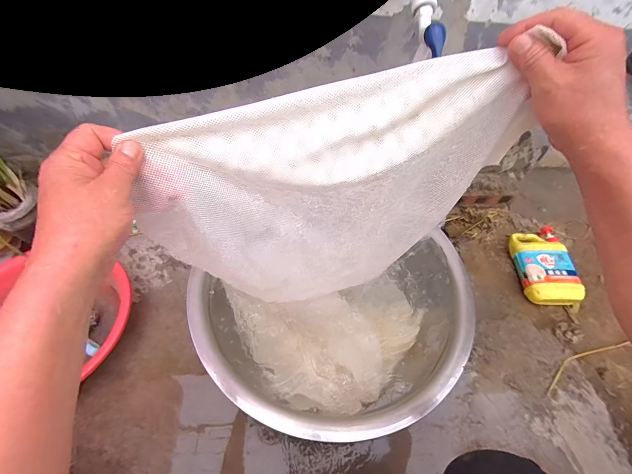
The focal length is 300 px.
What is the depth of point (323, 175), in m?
0.374
